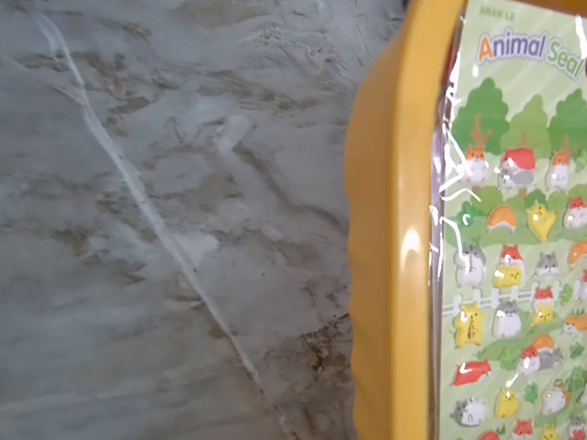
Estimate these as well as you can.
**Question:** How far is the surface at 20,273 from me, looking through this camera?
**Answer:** 7.8 inches

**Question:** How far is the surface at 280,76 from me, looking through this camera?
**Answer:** 11.5 inches

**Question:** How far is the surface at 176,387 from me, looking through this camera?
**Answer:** 7.4 inches

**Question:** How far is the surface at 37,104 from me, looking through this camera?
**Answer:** 9.3 inches

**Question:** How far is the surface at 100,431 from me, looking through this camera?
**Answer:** 6.9 inches

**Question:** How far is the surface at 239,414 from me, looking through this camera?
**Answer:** 7.4 inches

